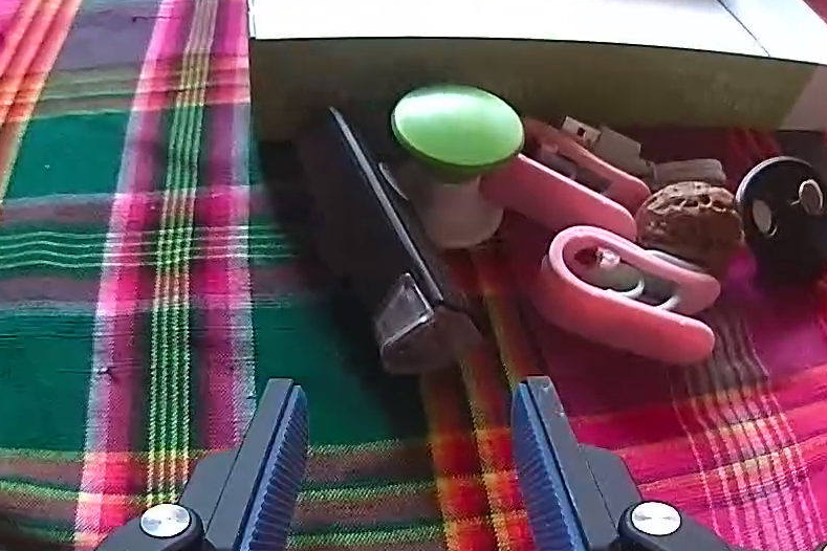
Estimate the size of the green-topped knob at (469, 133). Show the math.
Real size ≈ 3.3 cm
Edges: (394, 133), (523, 133)
Apparent size = 523 - 394 = 129 px
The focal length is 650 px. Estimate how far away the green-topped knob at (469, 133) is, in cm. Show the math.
Distance from the camera = focal length × real size / apparent size = 650 × 3.3 / 129 = 16.6 cm
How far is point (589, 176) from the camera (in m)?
0.178
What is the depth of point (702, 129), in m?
0.221
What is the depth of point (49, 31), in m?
0.218
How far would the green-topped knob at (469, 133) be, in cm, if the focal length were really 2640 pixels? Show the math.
Distance from the camera = focal length × real size / apparent size = 2640 × 3.3 / 129 = 67.5 cm
